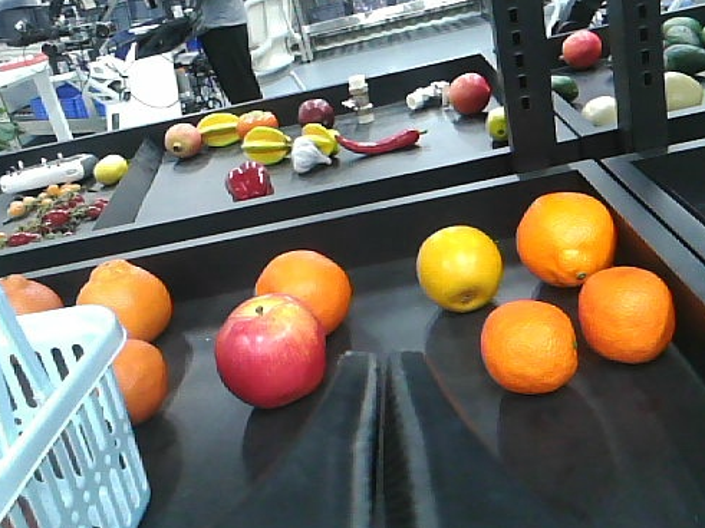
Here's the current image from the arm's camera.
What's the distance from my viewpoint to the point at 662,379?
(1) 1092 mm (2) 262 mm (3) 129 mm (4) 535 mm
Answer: (4)
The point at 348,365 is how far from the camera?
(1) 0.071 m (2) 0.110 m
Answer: (2)
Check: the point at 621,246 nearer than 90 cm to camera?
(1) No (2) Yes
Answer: (2)
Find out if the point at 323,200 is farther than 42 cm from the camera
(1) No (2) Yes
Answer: (2)
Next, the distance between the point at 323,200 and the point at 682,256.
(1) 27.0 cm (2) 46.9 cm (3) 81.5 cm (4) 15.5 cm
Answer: (2)
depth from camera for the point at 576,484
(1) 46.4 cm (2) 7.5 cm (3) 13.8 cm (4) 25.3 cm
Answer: (1)
